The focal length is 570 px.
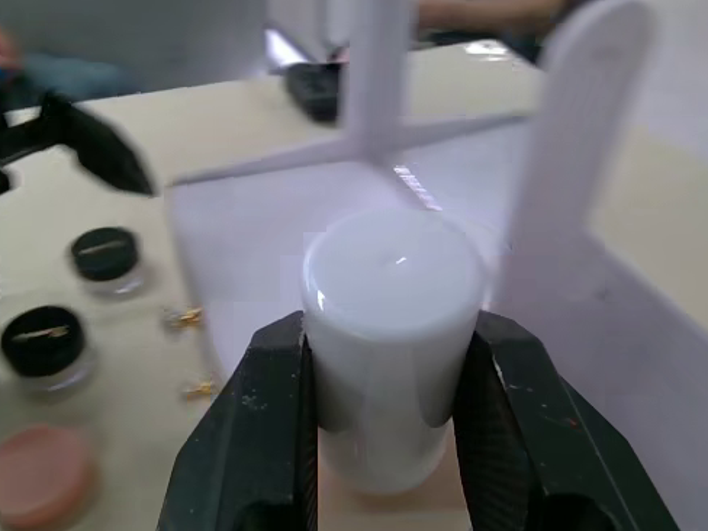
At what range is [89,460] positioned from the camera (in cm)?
31.2

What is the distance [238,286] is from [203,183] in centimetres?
8.9

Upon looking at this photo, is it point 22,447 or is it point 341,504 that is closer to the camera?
point 341,504

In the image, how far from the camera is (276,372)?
0.074m

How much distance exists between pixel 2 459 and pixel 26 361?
0.202 feet

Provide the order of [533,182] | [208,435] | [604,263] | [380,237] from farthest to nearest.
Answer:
[604,263] > [533,182] > [380,237] > [208,435]

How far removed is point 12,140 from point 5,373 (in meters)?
0.176

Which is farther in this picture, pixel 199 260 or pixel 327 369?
pixel 199 260

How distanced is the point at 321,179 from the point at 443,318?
0.860 ft

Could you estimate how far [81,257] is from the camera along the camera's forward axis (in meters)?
0.406

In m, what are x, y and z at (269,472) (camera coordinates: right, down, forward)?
(-0.009, 0.022, 0.061)

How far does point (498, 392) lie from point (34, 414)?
0.342 m

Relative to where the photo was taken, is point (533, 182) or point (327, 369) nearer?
point (327, 369)

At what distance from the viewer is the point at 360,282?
78 millimetres

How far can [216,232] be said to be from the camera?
0.933 feet

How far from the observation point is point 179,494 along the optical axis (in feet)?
0.196

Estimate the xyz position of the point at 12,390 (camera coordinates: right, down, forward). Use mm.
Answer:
(-213, 78, 343)

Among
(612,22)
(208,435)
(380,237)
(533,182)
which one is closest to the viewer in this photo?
(208,435)

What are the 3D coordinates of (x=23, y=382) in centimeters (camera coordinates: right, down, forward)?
(-19.9, 7.1, 33.3)

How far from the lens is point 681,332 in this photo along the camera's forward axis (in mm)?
237

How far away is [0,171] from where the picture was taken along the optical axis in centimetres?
25.0

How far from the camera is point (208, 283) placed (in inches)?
10.07
